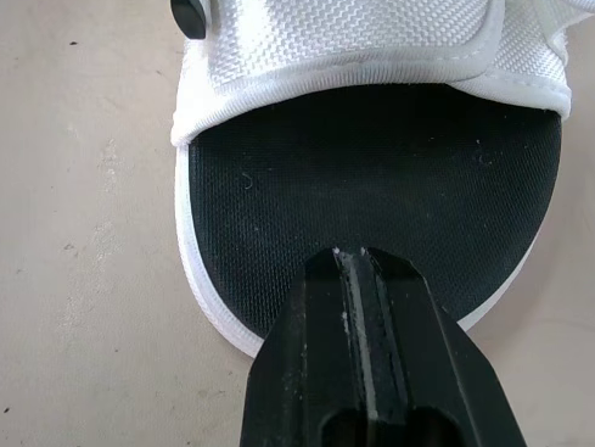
- For this image, determine the depth of the spot at pixel 361,274.
- About 7 centimetres
- For this image, determine the depth of the spot at pixel 408,204.
- About 11 centimetres
- For this image, determine the depth of the spot at pixel 168,188.
- About 13 centimetres
- For this image, determine the depth of the spot at pixel 100,210.
- About 13 centimetres
